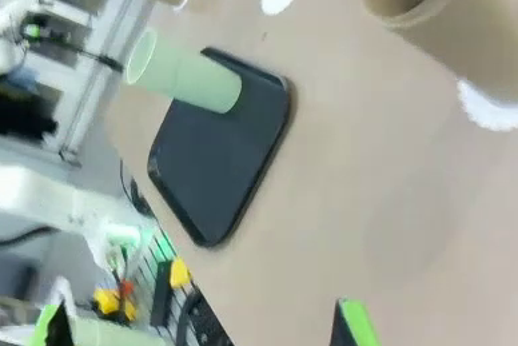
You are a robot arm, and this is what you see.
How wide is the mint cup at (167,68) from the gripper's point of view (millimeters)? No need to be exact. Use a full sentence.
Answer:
From the image, the width of the mint cup at (167,68) is estimated at 72 millimeters.
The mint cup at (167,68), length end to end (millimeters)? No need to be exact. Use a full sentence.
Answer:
The actual length of the mint cup at (167,68) is close to 173 millimeters.
